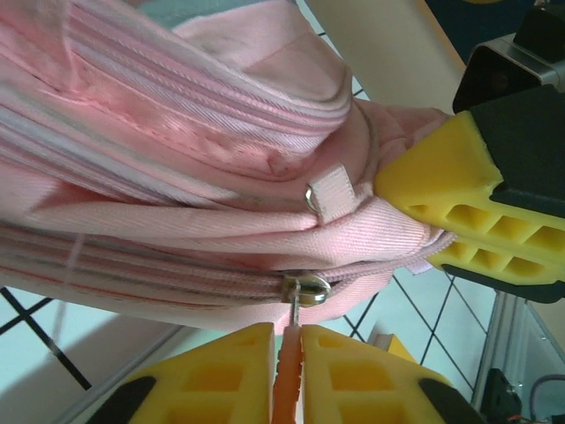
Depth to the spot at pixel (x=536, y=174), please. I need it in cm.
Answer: 9.6 cm
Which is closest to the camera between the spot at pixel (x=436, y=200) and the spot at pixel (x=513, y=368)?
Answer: the spot at pixel (x=436, y=200)
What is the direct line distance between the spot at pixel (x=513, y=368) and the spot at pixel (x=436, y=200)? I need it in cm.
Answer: 56.8 cm
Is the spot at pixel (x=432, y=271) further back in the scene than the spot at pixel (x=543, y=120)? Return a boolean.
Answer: true
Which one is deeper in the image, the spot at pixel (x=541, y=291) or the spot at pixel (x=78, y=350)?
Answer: the spot at pixel (x=78, y=350)
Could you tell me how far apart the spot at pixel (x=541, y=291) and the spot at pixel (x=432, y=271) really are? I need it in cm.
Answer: 38.2 cm
